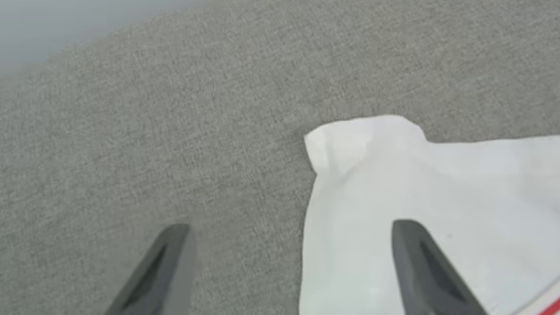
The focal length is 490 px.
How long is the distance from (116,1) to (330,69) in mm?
205

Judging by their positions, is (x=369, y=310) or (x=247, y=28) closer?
(x=369, y=310)

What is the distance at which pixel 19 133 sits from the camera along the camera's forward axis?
263 millimetres

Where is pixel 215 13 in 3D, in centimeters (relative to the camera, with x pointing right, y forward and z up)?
(-3.7, 28.3, 8.2)

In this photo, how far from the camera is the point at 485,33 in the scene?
0.861 feet

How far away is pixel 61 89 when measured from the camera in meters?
0.272

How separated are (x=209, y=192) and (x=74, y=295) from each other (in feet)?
0.245

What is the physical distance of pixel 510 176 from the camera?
0.222 metres

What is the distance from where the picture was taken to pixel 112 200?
0.241 metres

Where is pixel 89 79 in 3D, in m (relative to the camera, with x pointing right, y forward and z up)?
(-0.104, 0.273, 0.043)

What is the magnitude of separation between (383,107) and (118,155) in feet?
0.443

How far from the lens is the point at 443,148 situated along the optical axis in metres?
0.230

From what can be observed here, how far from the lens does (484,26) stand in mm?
264

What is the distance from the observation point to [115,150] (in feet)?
0.827

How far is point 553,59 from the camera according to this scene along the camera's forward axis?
0.252m

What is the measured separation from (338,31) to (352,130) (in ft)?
0.214

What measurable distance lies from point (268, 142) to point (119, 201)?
0.253 feet

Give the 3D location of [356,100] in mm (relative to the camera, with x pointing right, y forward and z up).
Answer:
(38, 250, 29)

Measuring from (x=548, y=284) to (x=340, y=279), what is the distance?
0.289 ft

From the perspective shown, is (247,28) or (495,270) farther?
(247,28)
